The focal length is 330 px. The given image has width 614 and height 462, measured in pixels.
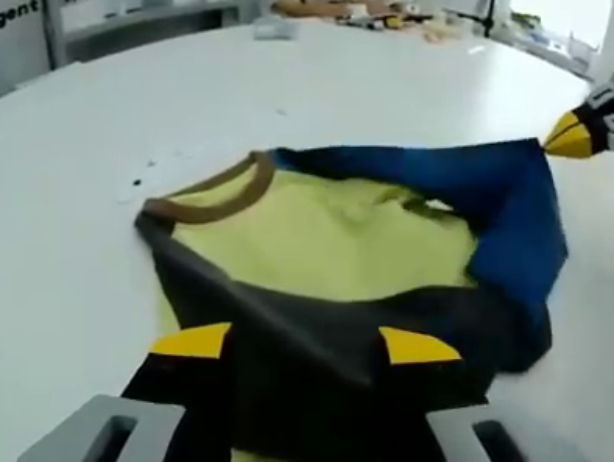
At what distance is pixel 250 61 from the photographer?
0.618 meters

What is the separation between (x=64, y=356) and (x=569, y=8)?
238.82 inches

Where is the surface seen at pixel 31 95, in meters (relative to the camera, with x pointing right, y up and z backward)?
(-0.590, 0.257, -0.475)

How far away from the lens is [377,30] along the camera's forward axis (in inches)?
40.13

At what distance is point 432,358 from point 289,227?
20.2cm

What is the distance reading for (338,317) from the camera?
8.03 inches

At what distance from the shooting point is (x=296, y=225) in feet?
0.926

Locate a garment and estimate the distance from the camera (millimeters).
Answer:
(320, 239), 272 millimeters

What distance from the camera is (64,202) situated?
0.909 ft

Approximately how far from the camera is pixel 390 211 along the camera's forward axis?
29.2 centimetres

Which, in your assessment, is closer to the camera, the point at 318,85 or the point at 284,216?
the point at 284,216

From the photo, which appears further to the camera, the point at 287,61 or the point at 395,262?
the point at 287,61

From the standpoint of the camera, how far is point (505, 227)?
242 millimetres

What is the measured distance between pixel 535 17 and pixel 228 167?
416.3 centimetres

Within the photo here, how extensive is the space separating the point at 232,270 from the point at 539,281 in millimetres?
239

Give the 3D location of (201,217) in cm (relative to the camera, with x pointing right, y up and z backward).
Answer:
(-9.1, 1.0, -27.7)

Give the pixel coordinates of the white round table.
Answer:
[8,247]

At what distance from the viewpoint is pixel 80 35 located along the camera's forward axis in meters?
1.226

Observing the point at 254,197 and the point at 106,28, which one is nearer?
the point at 254,197
